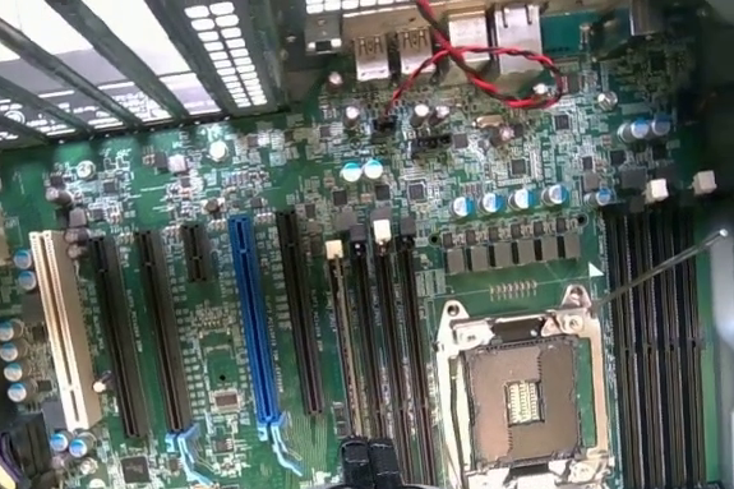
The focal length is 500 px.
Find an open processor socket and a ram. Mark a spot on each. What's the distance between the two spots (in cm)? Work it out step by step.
Open processor socket: at (518, 396), depth ≈ 22.9 cm
Ram: at (344, 346), depth ≈ 22.5 cm
Offset across the image ≈ 8.3 cm
Depth offset = 22.9 − 22.5 = 0.4 cm
Distance = √(offset across the image² + depth offset²) = √(8.3² + 0.4²) = 8.3 cm
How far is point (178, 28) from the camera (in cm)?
12.9
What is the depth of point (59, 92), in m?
0.167
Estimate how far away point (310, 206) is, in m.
0.219
